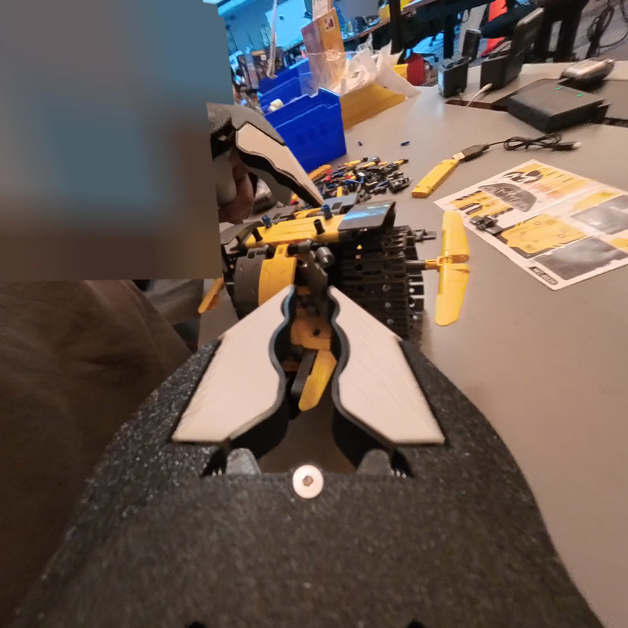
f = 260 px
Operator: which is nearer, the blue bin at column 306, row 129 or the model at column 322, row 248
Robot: model
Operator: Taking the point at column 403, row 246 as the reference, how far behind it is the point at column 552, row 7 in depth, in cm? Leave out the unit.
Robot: 148.6
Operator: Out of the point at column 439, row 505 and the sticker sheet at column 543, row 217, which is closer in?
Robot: point at column 439, row 505
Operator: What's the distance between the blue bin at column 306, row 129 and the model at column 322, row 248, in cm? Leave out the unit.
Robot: 50.8
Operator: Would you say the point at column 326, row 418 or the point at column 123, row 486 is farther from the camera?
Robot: point at column 326, row 418
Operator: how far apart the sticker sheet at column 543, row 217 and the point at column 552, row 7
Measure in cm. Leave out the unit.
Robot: 258.2
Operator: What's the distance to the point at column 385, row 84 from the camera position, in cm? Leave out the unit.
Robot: 69.0
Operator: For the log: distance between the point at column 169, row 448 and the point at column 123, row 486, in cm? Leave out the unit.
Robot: 1.0
